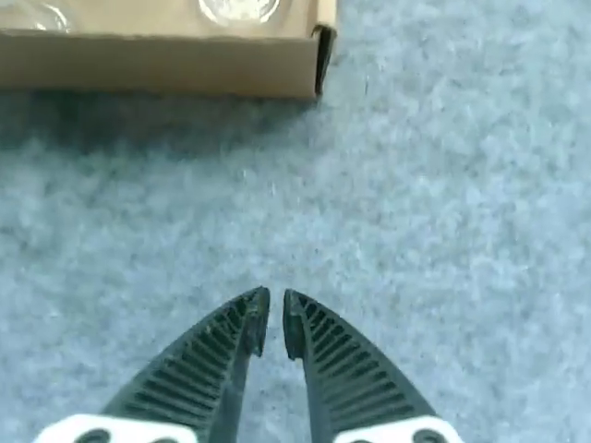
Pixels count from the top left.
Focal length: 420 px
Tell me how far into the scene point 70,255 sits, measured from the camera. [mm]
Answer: Around 145 mm
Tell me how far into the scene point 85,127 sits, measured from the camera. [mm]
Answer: Around 156 mm
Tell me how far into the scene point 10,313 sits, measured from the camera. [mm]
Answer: Around 140 mm
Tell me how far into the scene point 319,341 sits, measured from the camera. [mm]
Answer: Around 102 mm
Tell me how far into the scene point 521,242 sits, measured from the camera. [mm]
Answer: Around 147 mm
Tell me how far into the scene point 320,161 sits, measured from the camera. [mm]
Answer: Around 154 mm
